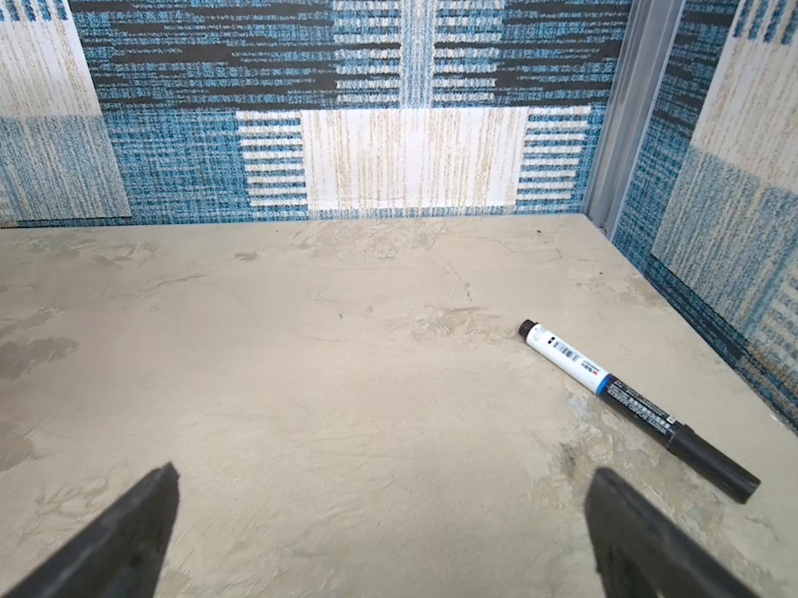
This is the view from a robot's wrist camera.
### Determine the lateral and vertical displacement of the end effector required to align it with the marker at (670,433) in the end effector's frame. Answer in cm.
Right by 16.3cm and down by 10.0cm

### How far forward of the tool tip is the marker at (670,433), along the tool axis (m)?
Approximately 0.111m

